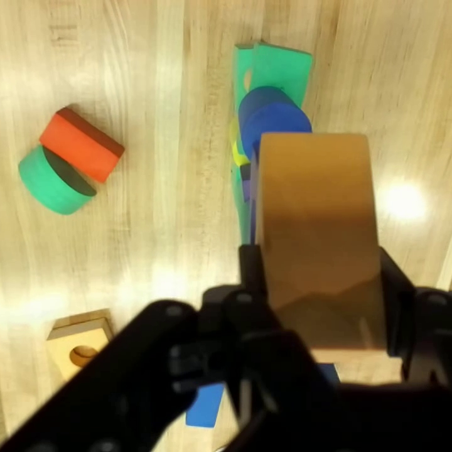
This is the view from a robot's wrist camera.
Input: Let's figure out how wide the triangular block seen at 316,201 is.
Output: About 0.039 metres across.
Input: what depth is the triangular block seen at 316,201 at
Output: Around 0.158 metres.
